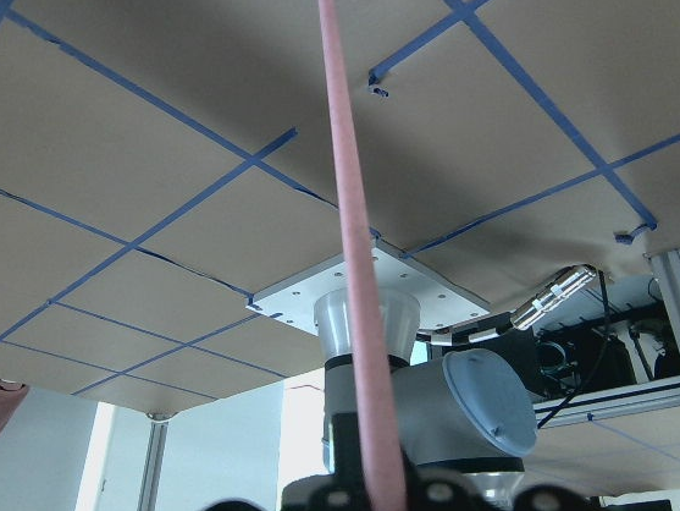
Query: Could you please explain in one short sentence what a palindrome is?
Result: A palindrome is a word or phrase that reads the same forwards and backwards.
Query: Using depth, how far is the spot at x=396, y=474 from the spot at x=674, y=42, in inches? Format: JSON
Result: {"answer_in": 17.1}
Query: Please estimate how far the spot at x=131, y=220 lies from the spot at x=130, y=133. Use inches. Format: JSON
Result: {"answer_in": 6.1}
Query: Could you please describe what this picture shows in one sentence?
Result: A long pink rod-like object extends across the view in front of a grey and white robot arm base mounted on a tan surface marked with blue lines.
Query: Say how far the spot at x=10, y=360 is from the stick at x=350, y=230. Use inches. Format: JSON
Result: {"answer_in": 44.5}
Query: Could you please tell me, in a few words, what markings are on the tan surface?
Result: Crisscrossing blue lines
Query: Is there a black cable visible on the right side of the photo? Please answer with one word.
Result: Yes
